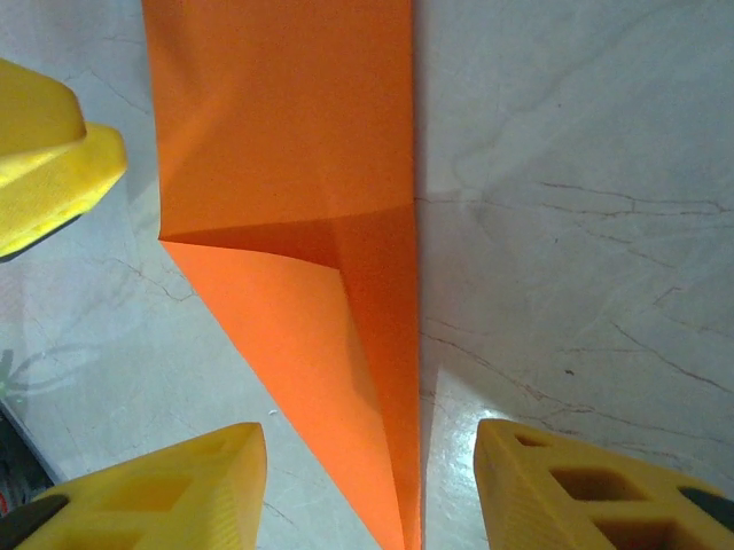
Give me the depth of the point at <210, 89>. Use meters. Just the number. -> 0.147
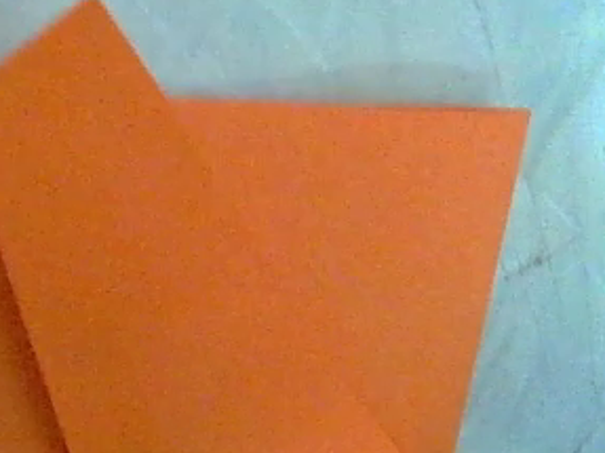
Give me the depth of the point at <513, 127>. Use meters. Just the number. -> 0.120
